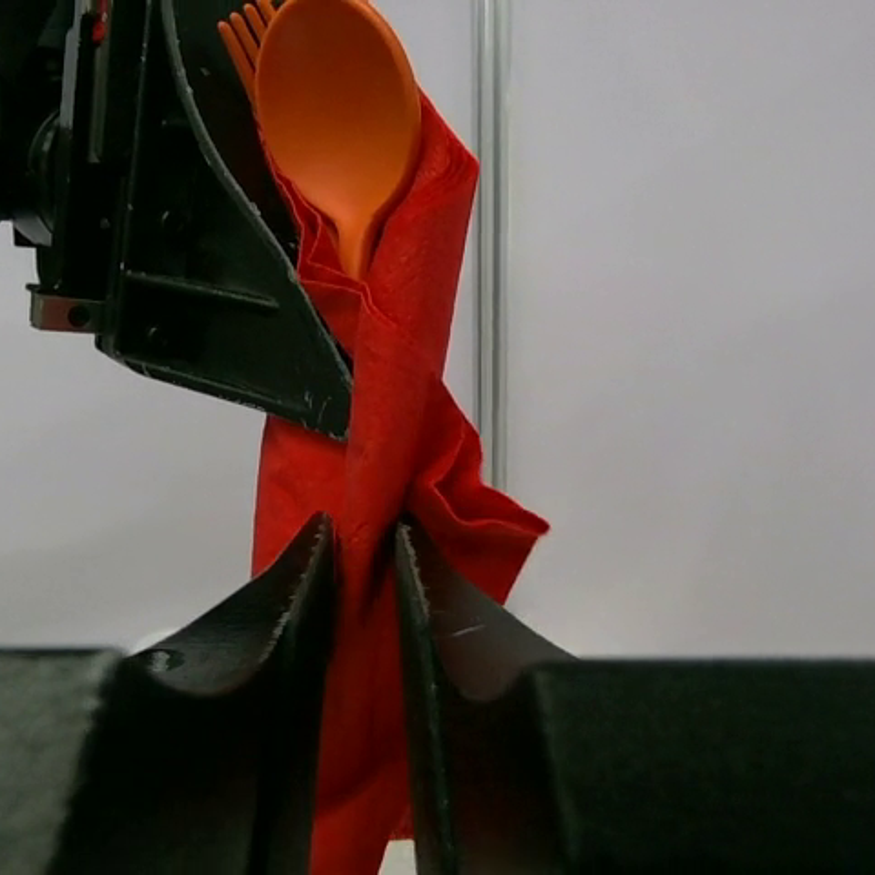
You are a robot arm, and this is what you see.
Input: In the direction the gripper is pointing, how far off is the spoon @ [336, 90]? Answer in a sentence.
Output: Along the tool axis, the spoon @ [336, 90] sits beyond the tool tip by 6.5 cm.
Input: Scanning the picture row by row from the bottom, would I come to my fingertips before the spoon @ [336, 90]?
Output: Yes.
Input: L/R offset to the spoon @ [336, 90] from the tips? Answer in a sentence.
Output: To be in line with the spoon @ [336, 90], the fingertips should slide 0.3 cm to the left.
